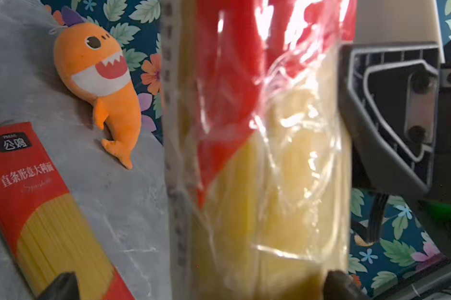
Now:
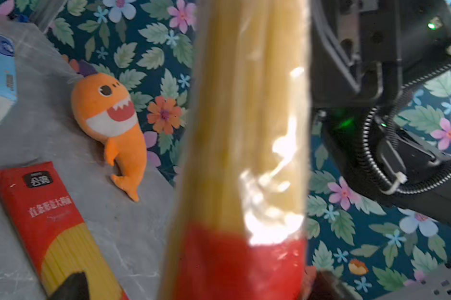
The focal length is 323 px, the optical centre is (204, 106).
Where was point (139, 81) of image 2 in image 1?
[132, 36]
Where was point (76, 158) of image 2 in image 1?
[61, 120]
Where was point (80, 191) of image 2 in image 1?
[64, 156]
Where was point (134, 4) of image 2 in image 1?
out of view
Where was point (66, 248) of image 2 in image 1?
[47, 223]
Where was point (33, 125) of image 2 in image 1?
[8, 80]
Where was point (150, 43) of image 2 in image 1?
out of view
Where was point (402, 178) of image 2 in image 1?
moved
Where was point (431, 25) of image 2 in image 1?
moved
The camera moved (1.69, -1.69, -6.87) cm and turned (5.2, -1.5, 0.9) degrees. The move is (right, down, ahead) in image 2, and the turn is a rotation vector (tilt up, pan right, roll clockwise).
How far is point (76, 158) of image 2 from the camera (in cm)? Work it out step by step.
In image 1: (61, 120)
Lens distortion: small
Corrected for the turn = (61, 120) rotated by (-5.2, 1.5, -0.9) degrees = (70, 151)
Parallax in y = 151 - 158 = -7 px, too small to triangulate
Depth ≈ 55.1 cm
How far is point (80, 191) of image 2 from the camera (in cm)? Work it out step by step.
In image 1: (64, 156)
Lens distortion: small, but non-square pixels can throw off triangulation
Depth ≈ 51.0 cm
